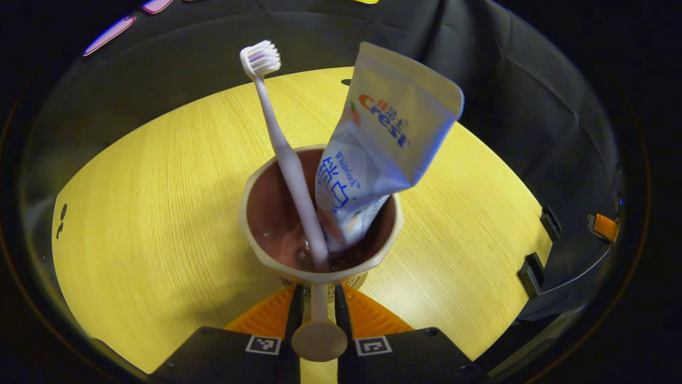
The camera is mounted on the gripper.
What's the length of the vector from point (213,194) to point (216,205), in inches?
~0.8 inches.
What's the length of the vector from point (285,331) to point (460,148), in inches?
~16.0 inches.
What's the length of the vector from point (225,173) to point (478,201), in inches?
~14.7 inches.
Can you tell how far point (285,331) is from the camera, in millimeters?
~70 millimeters.
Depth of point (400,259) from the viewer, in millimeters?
~198 millimeters.
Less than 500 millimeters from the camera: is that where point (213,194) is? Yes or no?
Yes.
